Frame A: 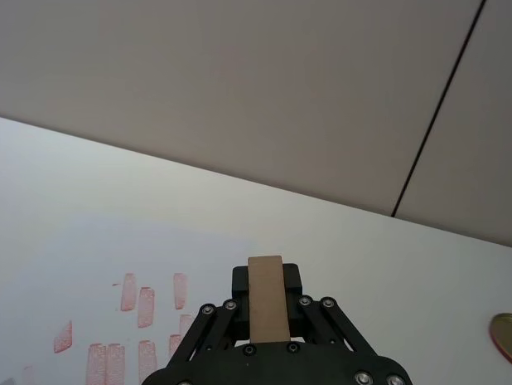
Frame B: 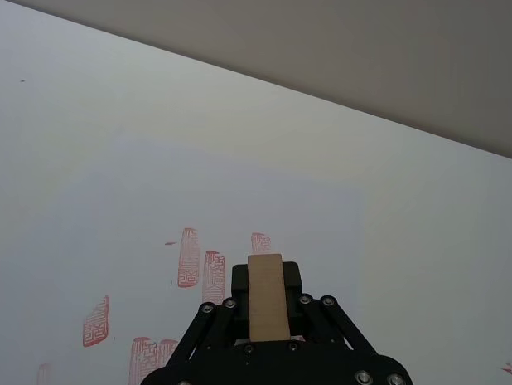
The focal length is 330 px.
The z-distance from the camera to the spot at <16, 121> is 26cm.
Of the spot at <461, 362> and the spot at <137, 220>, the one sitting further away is the spot at <137, 220>.
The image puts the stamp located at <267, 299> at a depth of 15cm.
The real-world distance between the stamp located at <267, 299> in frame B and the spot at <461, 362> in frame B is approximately 11cm.
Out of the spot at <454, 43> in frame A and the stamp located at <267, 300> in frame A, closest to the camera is the stamp located at <267, 300> in frame A.
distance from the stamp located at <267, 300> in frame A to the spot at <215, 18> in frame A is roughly 34cm
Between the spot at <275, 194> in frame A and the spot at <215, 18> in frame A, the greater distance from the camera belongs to the spot at <275, 194> in frame A.
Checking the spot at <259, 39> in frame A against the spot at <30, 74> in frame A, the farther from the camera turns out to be the spot at <30, 74> in frame A.
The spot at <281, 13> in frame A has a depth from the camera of 36cm.
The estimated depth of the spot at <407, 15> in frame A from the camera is 33cm.
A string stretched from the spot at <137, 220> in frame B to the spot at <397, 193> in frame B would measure 18cm.
